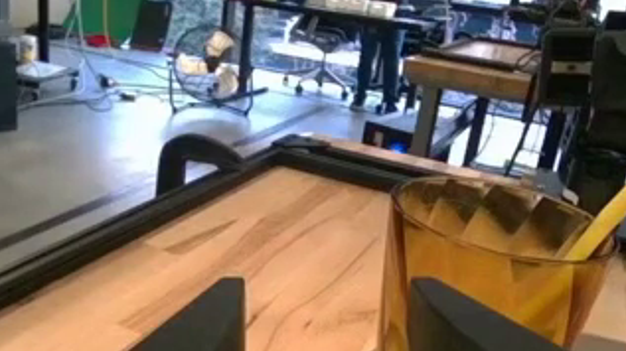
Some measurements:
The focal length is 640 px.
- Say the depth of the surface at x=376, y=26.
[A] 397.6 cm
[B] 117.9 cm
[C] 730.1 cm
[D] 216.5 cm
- A
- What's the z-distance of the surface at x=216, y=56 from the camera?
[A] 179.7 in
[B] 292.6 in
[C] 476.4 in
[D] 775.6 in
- A
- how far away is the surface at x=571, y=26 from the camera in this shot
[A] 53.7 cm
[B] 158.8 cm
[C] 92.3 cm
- A
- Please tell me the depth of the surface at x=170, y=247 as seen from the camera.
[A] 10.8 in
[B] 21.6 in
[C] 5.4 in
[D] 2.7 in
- B
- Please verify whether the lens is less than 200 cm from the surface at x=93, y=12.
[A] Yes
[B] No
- B
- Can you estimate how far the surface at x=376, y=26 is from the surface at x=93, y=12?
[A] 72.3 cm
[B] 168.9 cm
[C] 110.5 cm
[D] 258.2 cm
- D
